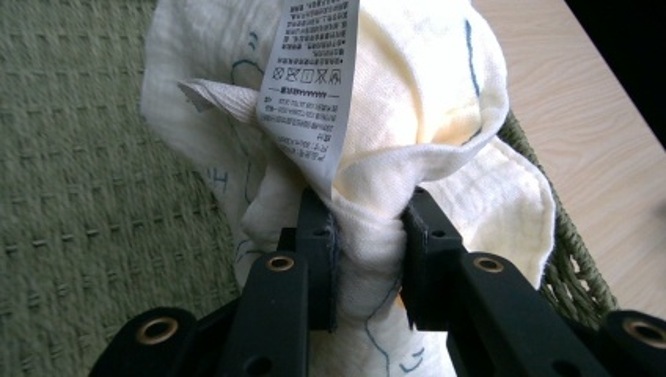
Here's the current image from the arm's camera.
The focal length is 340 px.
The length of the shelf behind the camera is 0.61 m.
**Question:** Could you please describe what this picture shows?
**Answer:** A black two-fingered gripper is pinching a bunched cream cloth with blue line markings and a white printed label, above a green woven surface with a light wooden surface beside it.

**Question:** Compare the depth of the bunched cream cloth near (409, 101) and point (586, 36); which is closer to the camera?
**Answer:** The bunched cream cloth near (409, 101).

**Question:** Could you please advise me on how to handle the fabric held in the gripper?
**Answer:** Keep a gentle but firm grip on the gathered fabric and lift it slowly so it doesn't slip or snag.

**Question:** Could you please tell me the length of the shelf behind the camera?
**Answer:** The shelf behind the camera is 0.61 m long.

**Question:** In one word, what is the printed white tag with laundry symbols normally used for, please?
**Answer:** Information

